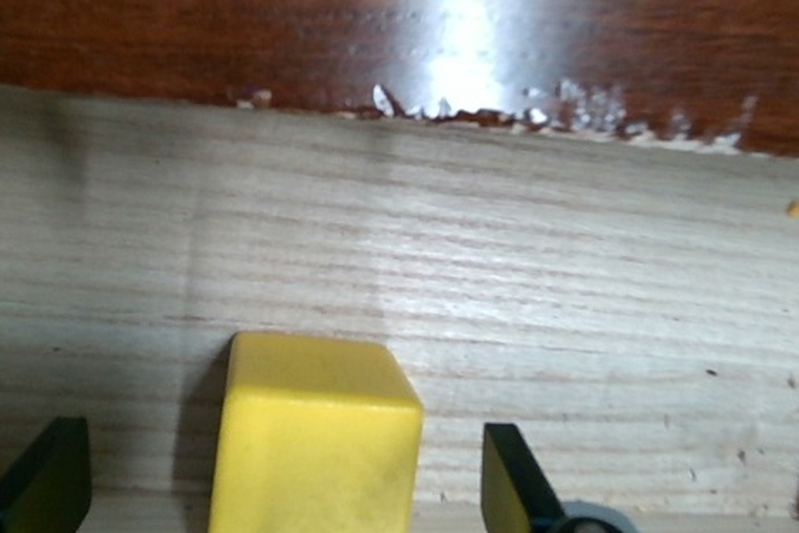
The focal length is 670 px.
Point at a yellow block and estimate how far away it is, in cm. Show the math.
Location: (322, 421)
Endpoints: (219, 452), (413, 474)
Apparent span = √((413 - 219)² + (474 - 452)²) = 195 px
Actual span ≈ 5.0 cm
Distance from the camera = focal length · actual span / apparent span = 670 · 5.0 / 195 = 17.2 cm
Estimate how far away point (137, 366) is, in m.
0.206
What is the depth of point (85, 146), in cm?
20.0
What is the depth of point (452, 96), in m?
0.120
